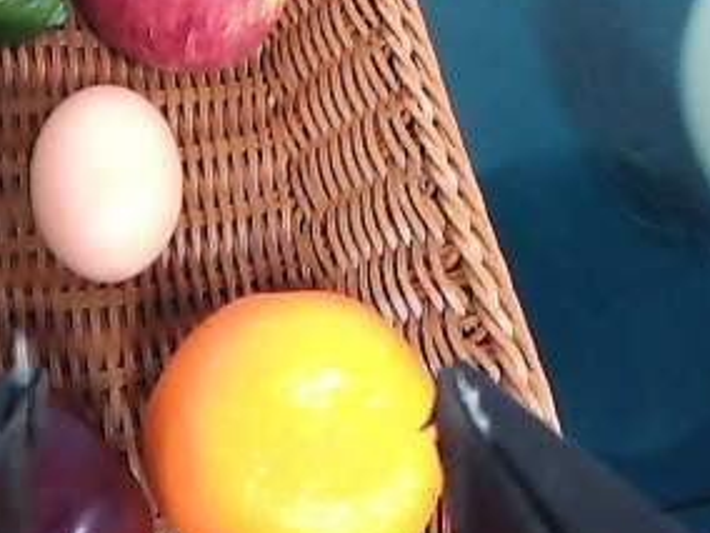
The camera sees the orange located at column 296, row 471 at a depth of 0.268 m.
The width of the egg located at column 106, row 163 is 0.042 m.
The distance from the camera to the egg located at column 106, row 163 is 0.314 m.
